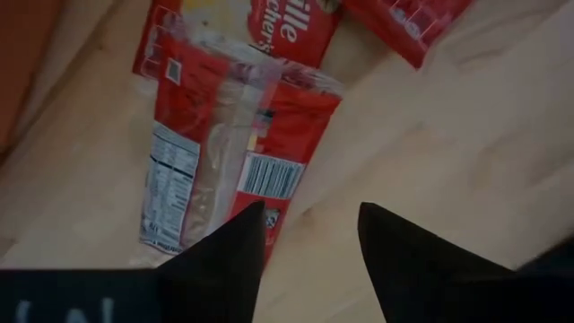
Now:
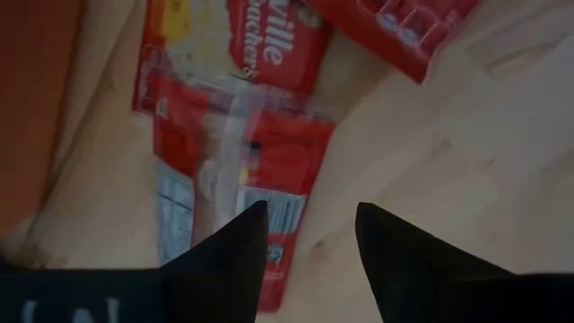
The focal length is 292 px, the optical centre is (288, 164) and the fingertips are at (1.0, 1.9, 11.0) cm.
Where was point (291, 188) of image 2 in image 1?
[294, 156]
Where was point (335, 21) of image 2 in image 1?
[351, 9]
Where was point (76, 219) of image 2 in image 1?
[40, 188]
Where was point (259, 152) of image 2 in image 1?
[270, 121]
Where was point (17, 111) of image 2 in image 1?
out of view
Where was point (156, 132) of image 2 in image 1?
[161, 96]
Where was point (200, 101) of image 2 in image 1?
[218, 68]
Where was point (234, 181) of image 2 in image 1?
[243, 147]
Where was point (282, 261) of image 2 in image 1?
[275, 227]
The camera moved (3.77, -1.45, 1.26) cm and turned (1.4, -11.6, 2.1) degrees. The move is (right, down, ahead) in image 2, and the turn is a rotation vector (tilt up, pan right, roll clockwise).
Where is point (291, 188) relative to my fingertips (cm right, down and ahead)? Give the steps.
In image 1: (294, 156)
Lens distortion: small
With the camera's turn undone = (294, 156) rotated by (-1.4, 11.6, -2.1) degrees = (354, 162)
Shift in x = 354 − 291 = 63 px
Pixels from centre = 354 − 288 = 66 px
Depth = (focal length × move right − pixels from centre × move ahead) ÷ shift = (292 × 3.77 − 66 × 1.26) ÷ 63 = (1100.84 − 83.16) ÷ 63 = 1017.68 ÷ 63 = 16.2 cm
Right of the camera = (x − centre x) × depth ÷ focal length = (291 − 288) × 16.2 ÷ 292 = 0.2 cm
Down from the camera = (y − centre y) × depth ÷ focal length = (188 − 164) × 16.2 ÷ 292 = 1.3 cm
Offset = (right, down, depth) − fingertips = (0.2, 1.3, 16.2) − (1.0, 1.9, 11.0) = (-0.8, -0.6, 5.2) cm
Between the fingers? no
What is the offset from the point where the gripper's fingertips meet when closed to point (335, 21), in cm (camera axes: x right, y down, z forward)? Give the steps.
In image 1: (351, 9)
Lens distortion: small
With the camera's turn undone = (351, 9) rotated by (-1.4, 11.6, -2.1) degrees = (409, 5)
Shift in x = 409 − 335 = 74 px
Pixels from centre = 409 − 288 = 121 px
Depth = (focal length × move right − pixels from centre × move ahead) ÷ shift = (292 × 3.77 − 121 × 1.26) ÷ 74 = (1100.84 − 152.46) ÷ 74 = 948.38 ÷ 74 = 12.8 cm
Right of the camera = (x − centre x) × depth ÷ focal length = (335 − 288) × 12.8 ÷ 292 = 2.1 cm
Down from the camera = (y − centre y) × depth ÷ focal length = (21 − 164) × 12.8 ÷ 292 = -6.3 cm
Offset = (right, down, depth) − fingertips = (2.1, -6.3, 12.8) − (1.0, 1.9, 11.0) = (1.1, -8.2, 1.8) cm
Between the fingers? no
